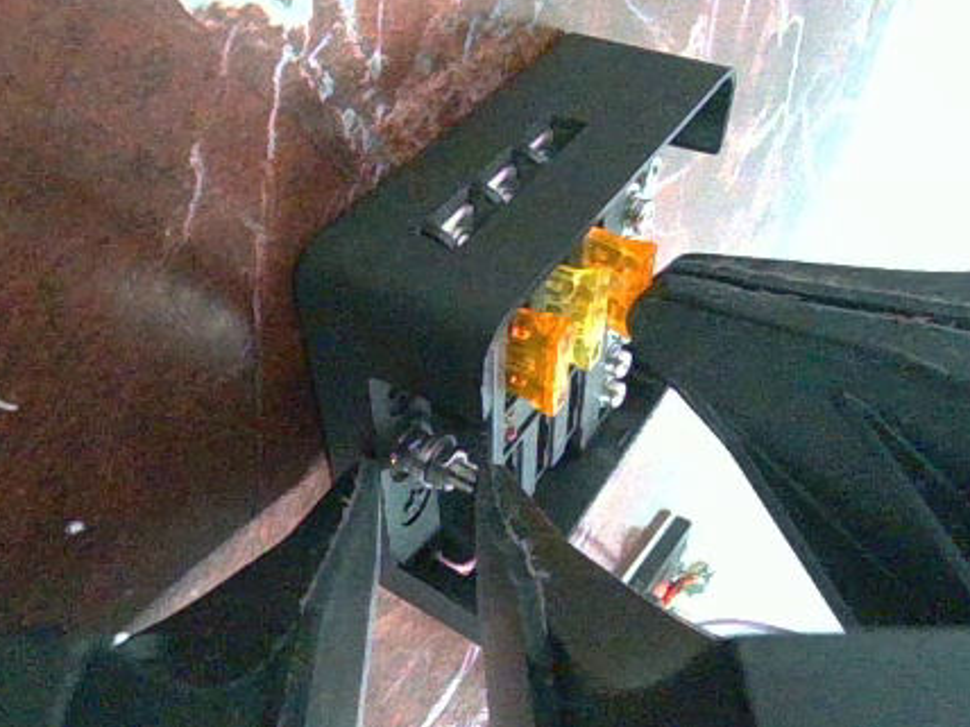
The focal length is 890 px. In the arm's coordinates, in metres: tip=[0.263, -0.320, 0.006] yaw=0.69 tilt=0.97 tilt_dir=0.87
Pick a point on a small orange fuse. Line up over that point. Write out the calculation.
Small orange fuse: at (540, 338)
Spot straight below the gripper: (391, 471)
Error right in the image: about 0.016 m
Error up in the image: about 0.027 m
Image right, in the arm's axes = (cos(yaw), sin(yaw)) = (cos(0.69), sin(0.69)) = (0.771, 0.637)
Image up, in the arm's axes = (-sin(yaw), cos(yaw)) = (-0.637, 0.771)
Move = error right * image right + error up * image up = 0.016 * (0.771, 0.637) + 0.027 * (-0.637, 0.771) = (-0.005, 0.031) m
Target = tip + move = (0.263, -0.320) + (-0.005, 0.031) = (0.258, -0.289) m
Length of the move = sqrt((-0.005)^2 + 0.031^2) = 0.031 m
Already lined up (within 0.02 m)? 0.031 >= 0.02, so no
